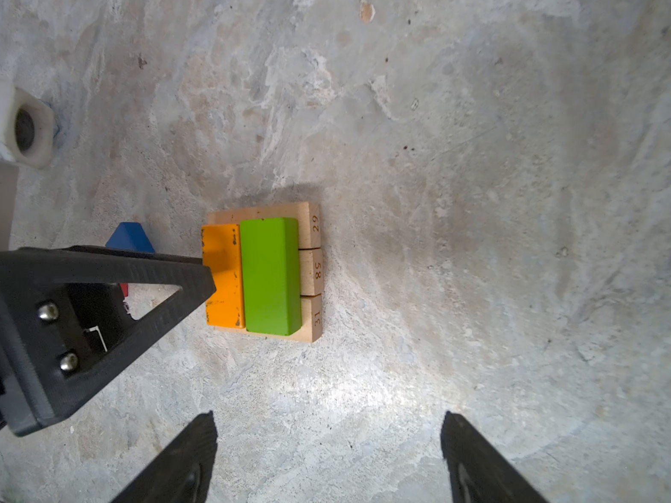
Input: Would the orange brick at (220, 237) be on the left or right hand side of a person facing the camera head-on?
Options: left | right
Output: right
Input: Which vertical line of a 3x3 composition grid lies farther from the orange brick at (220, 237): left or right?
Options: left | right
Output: right
